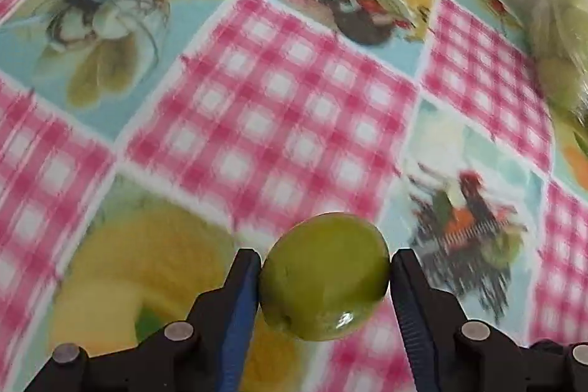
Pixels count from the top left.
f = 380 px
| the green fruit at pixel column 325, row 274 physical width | 1.5 in |
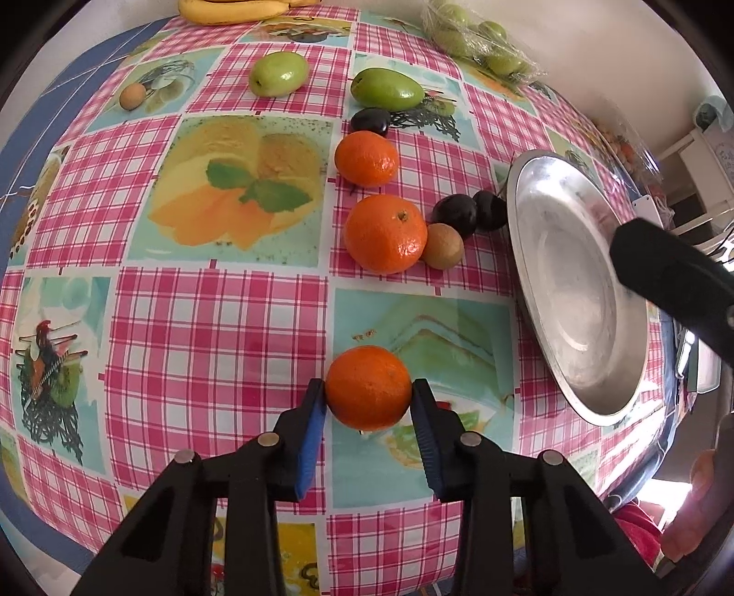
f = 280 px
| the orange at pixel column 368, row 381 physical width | 1.4 in |
